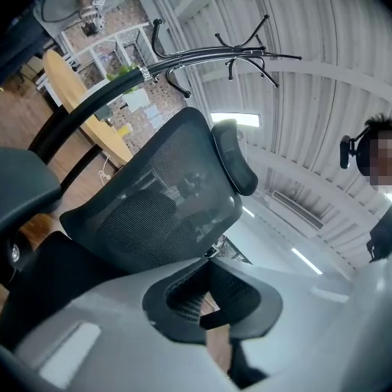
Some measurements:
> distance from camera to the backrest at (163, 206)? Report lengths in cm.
Roughly 31.3 cm
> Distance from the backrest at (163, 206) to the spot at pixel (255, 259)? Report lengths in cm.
Roughly 420.2 cm
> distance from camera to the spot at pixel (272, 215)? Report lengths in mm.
Roughly 2727 mm
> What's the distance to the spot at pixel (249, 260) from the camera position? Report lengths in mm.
Roughly 3467 mm
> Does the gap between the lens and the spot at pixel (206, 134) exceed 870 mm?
Nope
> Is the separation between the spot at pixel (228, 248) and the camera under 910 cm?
Yep
